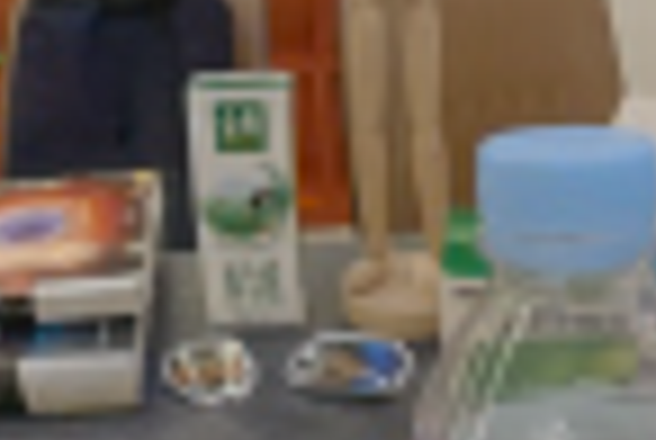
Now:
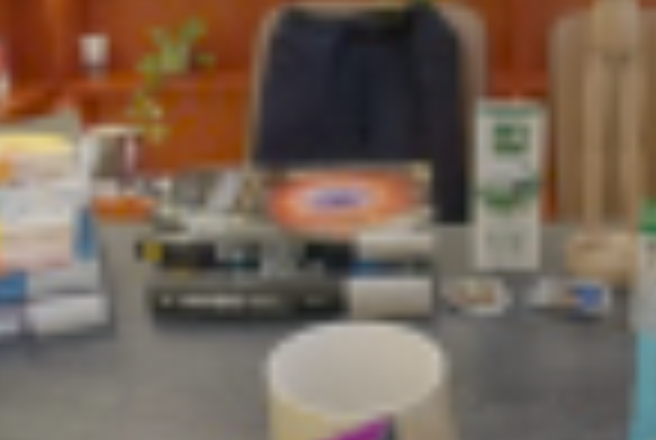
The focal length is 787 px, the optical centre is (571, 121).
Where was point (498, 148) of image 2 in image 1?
[224, 141]
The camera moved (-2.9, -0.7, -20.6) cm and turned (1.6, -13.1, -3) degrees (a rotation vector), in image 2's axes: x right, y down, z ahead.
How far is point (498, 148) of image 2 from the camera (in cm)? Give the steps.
In image 1: (224, 141)
Lens distortion: too large to triangulate
Depth ~ 59.1 cm
